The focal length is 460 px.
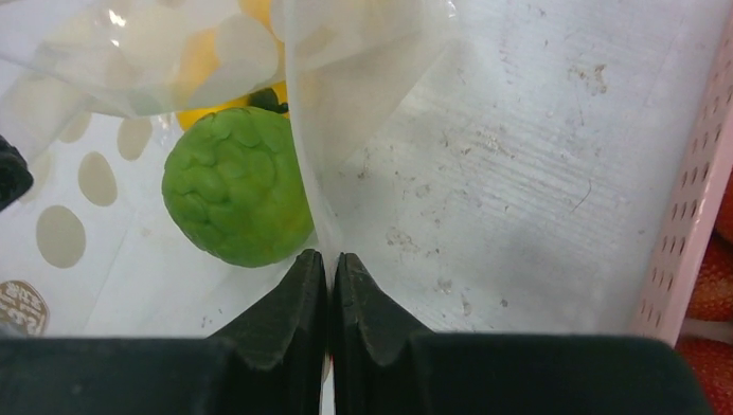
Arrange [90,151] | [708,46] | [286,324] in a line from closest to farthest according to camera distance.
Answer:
1. [286,324]
2. [708,46]
3. [90,151]

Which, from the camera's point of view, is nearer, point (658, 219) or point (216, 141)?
point (216, 141)

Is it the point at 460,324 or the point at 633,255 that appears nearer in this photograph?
the point at 633,255

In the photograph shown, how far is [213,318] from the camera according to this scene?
31.7 cm

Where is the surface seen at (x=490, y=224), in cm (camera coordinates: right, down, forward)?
(6.9, 1.0, 26.0)

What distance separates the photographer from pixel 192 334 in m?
0.323

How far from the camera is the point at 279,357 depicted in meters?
0.065

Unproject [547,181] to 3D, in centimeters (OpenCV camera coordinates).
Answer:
(9.6, -1.4, 25.1)

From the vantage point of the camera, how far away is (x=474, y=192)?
0.863 ft

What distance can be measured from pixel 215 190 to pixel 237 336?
116mm

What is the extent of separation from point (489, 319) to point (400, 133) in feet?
0.385

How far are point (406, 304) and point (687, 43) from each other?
0.196 metres

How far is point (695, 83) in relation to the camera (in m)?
0.231

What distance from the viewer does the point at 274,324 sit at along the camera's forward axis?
0.275 ft

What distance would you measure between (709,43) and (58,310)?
1.552 feet

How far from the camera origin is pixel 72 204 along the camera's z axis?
1.186 feet

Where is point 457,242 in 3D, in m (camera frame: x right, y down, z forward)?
(0.051, 0.020, 0.265)

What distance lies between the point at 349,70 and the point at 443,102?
58mm

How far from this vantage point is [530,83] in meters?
0.255

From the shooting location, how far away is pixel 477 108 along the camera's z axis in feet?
0.866

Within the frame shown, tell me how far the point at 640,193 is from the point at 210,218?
20.8cm

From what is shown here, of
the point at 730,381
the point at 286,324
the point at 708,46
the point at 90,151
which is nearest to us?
the point at 286,324

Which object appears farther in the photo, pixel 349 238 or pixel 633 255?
pixel 349 238
